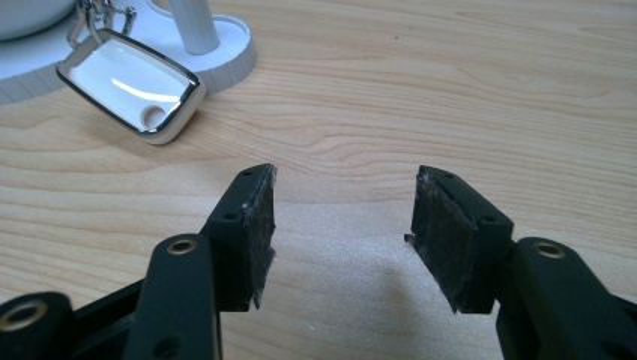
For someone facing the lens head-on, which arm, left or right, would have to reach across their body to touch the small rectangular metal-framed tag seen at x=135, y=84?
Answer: left
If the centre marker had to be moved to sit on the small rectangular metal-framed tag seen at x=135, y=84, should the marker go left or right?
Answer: left
